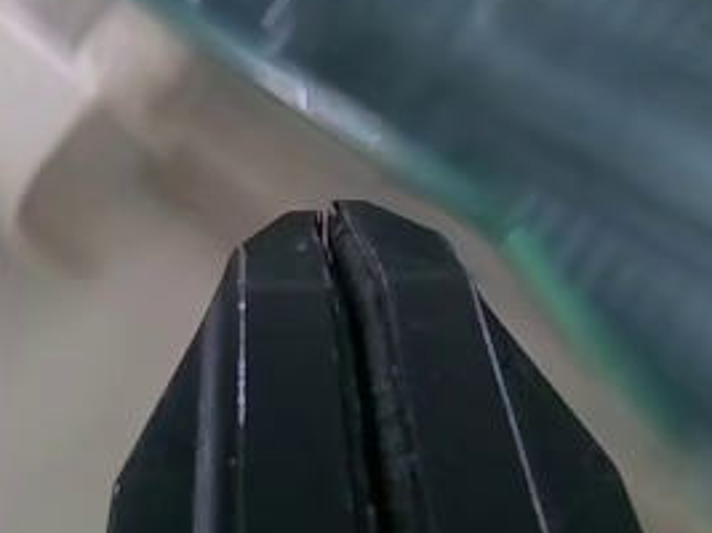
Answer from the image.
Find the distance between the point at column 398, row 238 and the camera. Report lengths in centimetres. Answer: about 8.3 centimetres
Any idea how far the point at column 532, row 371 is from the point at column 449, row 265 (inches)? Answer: about 0.5 inches
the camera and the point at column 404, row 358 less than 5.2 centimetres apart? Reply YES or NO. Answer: NO
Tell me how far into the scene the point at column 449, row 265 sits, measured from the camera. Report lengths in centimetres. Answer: about 7.9 centimetres
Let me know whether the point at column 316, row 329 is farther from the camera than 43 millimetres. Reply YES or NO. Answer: YES
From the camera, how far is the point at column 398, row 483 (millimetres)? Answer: about 64 millimetres
